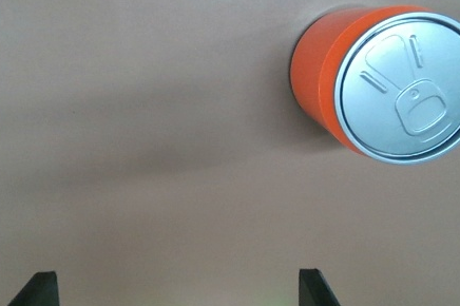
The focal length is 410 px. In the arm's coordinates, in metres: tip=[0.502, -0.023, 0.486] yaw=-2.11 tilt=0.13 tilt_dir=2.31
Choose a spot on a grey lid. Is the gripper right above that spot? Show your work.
Grey lid: at (413, 78)
Spot straight below the gripper: (207, 90)
Offset right in the picture: about 0.221 m
Offset up in the picture: about 0.042 m
Picture right, in the arm's axes = (cos(yaw), sin(yaw)) = (cos(-2.11), sin(-2.11)) = (-0.513, -0.858)
Picture up, in the arm's axes = (-sin(yaw), cos(yaw)) = (0.858, -0.513)
Move = offset right * picture right + offset up * picture up = 0.221 * (-0.513, -0.858) + 0.042 * (0.858, -0.513) = (-0.077, -0.211) m
New position = tip + move = (0.502, -0.023) + (-0.077, -0.211) = (0.425, -0.234) m
Distance to move = sqrt((-0.077)^2 + (-0.211)^2) = 0.225 m
Lined up (within 0.02 m)? 0.225 >= 0.02, so no
